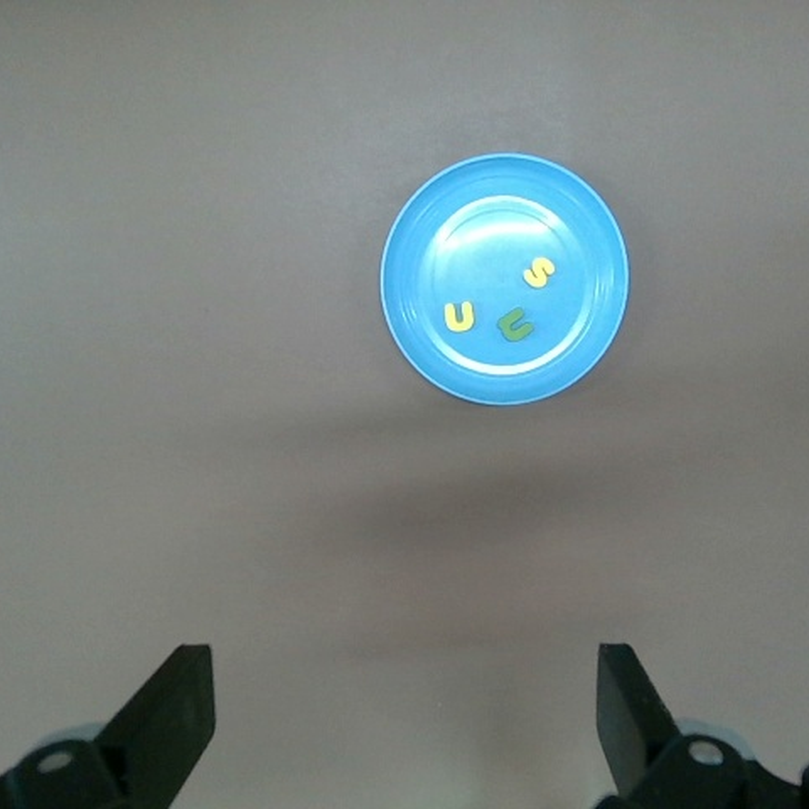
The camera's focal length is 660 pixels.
Check whether the width of the round mid-blue plate seen at [504, 277] is under 20 in. True or false? -> True
